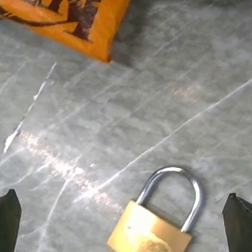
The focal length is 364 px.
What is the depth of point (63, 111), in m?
0.375
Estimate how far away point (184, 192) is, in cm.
34.1
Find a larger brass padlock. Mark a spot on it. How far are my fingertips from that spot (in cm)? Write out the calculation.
Where the fingertips would meet: at (120, 203), depth ≈ 14.9 cm
Larger brass padlock: at (154, 234), depth ≈ 33.1 cm
Ahead = object depth - fingertip depth = 33.1 - 14.9 = 18.2 cm
Right of the fingertips ≈ 2.5 cm
Down from the fingertips ≈ 5.1 cm
Distance = √(ahead² + right² + down²) = √(18.2² + 2.5² + 5.1²) = 19.1 cm
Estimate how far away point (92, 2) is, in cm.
31.9
